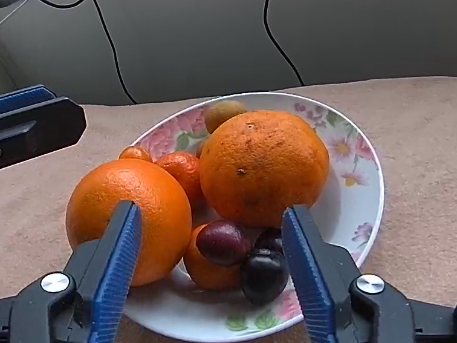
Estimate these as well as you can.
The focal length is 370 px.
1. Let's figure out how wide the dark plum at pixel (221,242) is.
A grasp on the dark plum at pixel (221,242) requires a jaw opening of about 2.4 cm.
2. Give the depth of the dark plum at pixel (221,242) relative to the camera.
The camera sees the dark plum at pixel (221,242) at a depth of 16.2 cm.
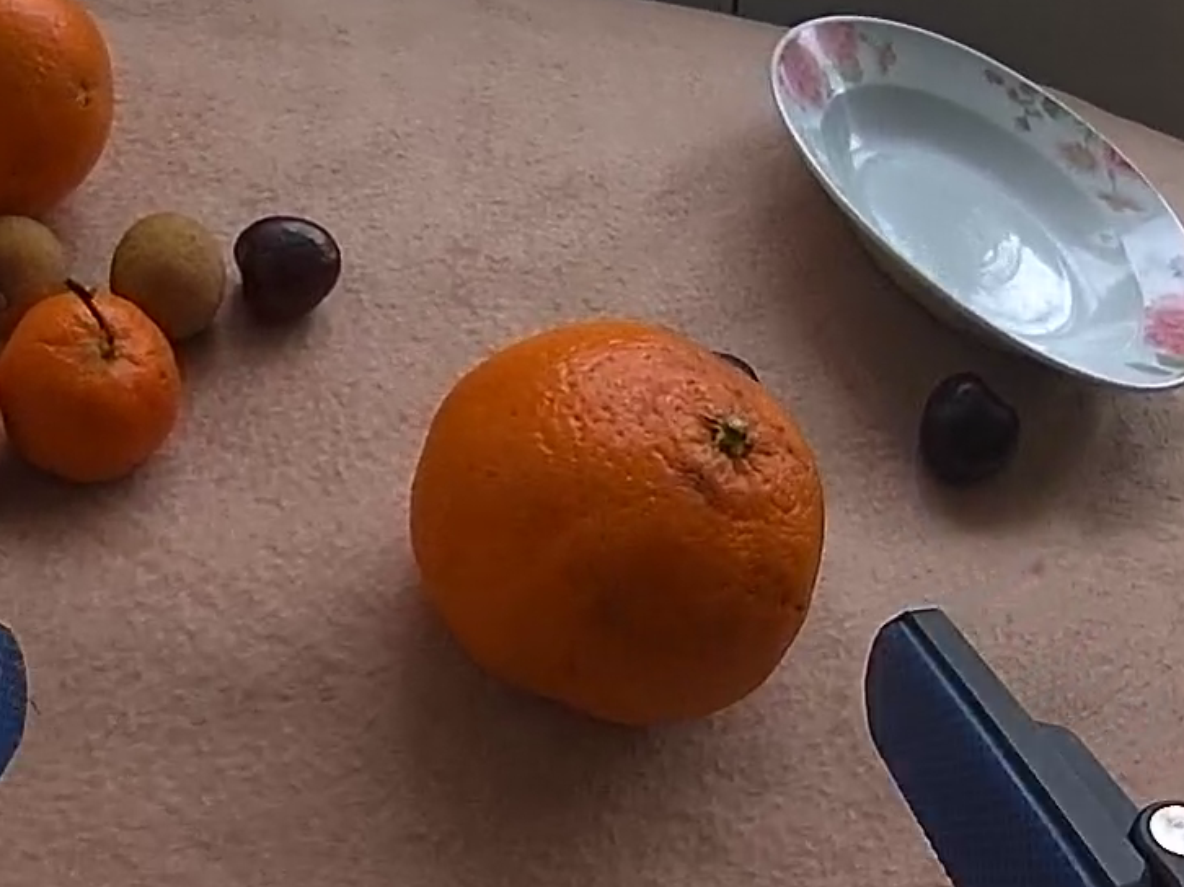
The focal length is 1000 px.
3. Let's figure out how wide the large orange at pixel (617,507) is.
A grasp on the large orange at pixel (617,507) requires a jaw opening of about 6.9 cm.
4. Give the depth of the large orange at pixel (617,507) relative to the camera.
The camera sees the large orange at pixel (617,507) at a depth of 14.6 cm.
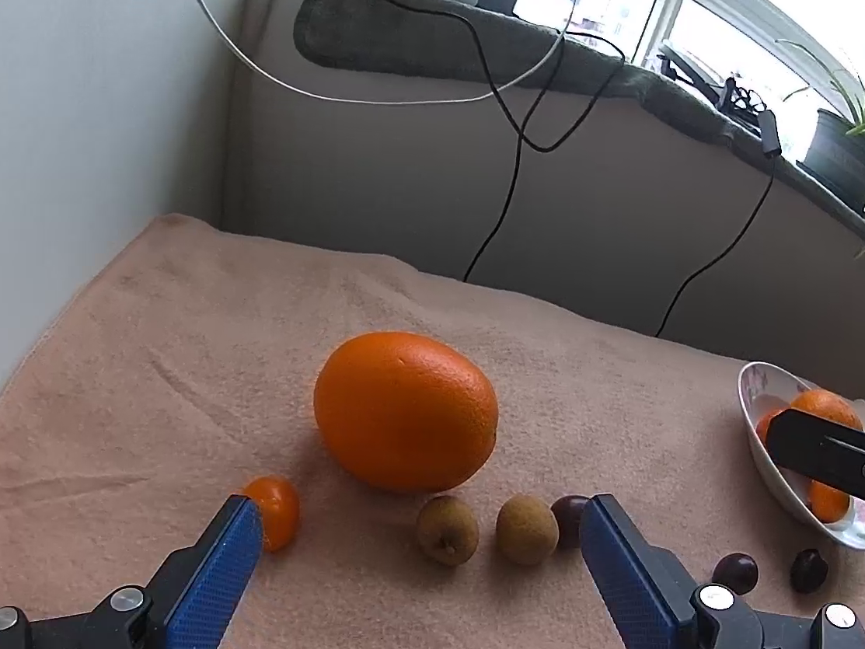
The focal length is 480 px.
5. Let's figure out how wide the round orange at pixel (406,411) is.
A grasp on the round orange at pixel (406,411) requires a jaw opening of about 7.2 cm.
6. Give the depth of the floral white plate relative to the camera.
The camera sees the floral white plate at a depth of 31.7 cm.
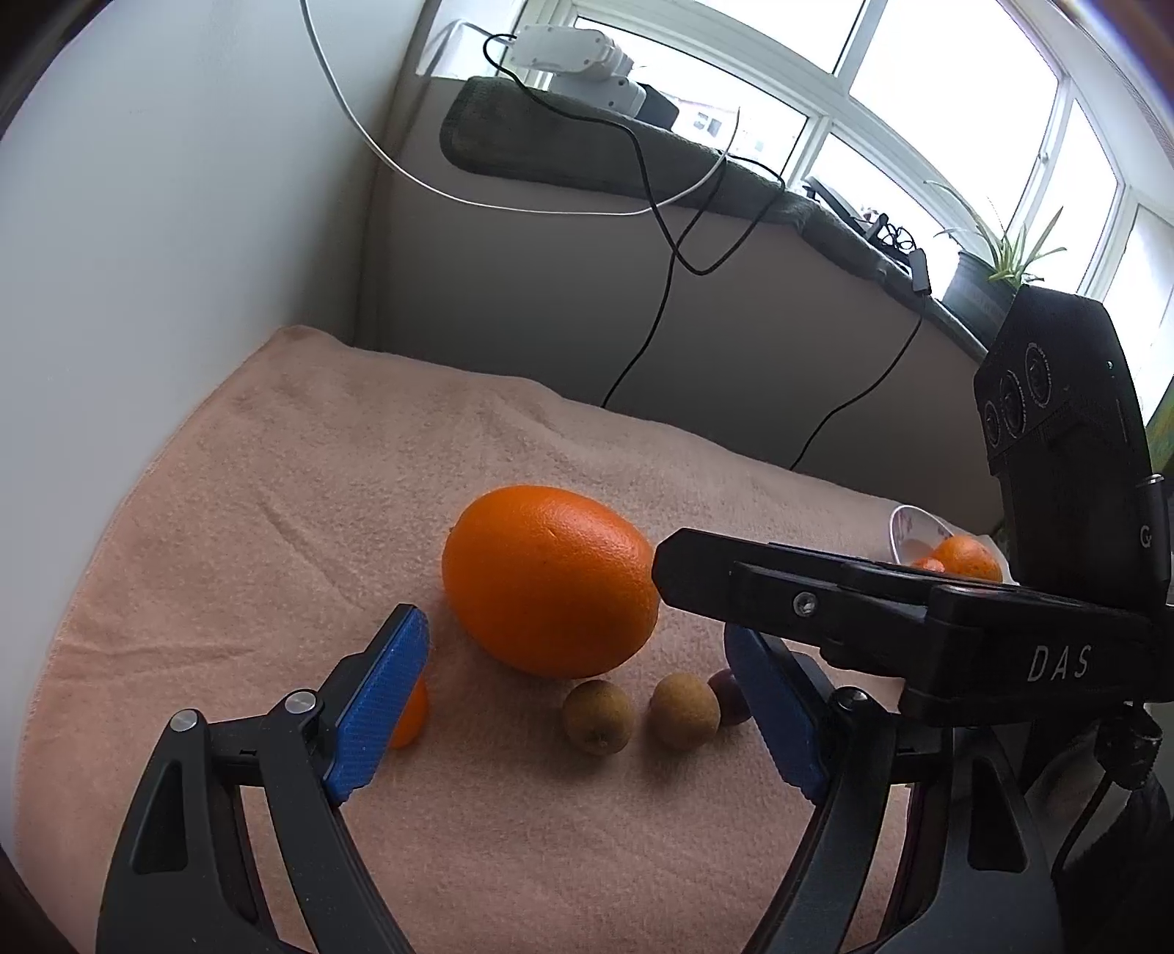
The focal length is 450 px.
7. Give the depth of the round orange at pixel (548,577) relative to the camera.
The camera sees the round orange at pixel (548,577) at a depth of 12.7 cm.
